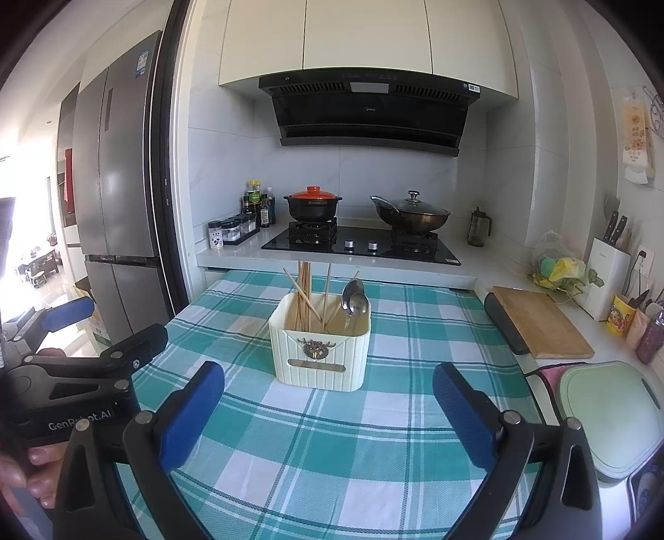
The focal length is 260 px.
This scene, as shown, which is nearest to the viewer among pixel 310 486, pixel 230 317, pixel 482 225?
pixel 310 486

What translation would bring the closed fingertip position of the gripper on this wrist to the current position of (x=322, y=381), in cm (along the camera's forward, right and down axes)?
(29.1, -1.0, 12.5)

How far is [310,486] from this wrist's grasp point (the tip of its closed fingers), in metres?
0.265

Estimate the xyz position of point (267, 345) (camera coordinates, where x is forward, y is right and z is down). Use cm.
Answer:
(53.7, -13.0, 12.7)

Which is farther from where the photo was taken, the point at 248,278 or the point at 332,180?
the point at 332,180

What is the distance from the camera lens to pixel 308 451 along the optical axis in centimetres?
31.5

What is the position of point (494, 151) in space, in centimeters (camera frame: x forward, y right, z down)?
(91.8, 81.4, -66.4)

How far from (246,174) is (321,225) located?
548mm

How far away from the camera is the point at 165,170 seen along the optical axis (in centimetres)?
69.5

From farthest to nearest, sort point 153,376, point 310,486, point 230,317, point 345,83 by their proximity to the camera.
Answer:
1. point 345,83
2. point 230,317
3. point 153,376
4. point 310,486

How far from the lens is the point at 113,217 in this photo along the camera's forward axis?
0.848m

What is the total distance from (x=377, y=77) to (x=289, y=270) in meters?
0.809

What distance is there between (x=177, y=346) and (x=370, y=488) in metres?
0.493

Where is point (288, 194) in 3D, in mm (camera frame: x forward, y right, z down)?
(1323, -215, -510)

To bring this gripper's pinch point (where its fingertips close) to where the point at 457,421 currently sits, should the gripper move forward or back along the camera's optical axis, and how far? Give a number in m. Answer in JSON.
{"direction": "back", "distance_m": 0.040}

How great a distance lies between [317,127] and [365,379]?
3.609ft

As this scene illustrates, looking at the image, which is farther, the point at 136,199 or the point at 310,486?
the point at 136,199

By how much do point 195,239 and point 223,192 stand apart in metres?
0.289

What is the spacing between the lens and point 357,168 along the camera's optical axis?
1.206m

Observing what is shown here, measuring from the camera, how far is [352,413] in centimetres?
38.2

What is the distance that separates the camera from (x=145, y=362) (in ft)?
0.370

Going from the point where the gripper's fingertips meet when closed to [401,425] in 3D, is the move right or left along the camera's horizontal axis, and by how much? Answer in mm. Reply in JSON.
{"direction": "right", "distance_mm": 117}

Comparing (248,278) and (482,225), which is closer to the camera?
(248,278)

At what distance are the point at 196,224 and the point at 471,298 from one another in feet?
3.376

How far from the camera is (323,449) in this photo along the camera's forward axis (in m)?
0.320

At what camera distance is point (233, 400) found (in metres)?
0.394

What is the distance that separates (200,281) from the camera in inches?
37.19
